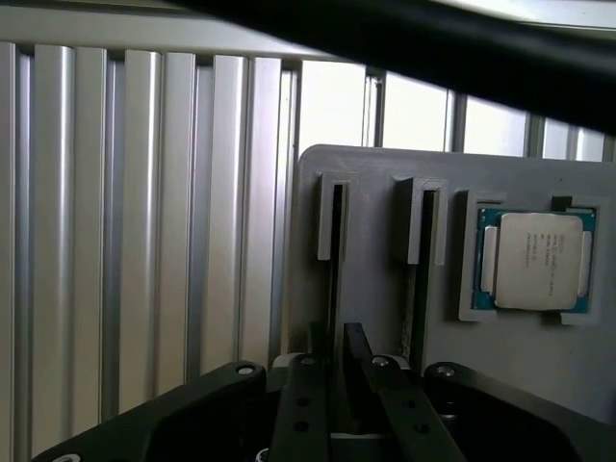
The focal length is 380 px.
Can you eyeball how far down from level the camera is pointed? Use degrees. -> 87
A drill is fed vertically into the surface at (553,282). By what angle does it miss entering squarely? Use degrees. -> 1
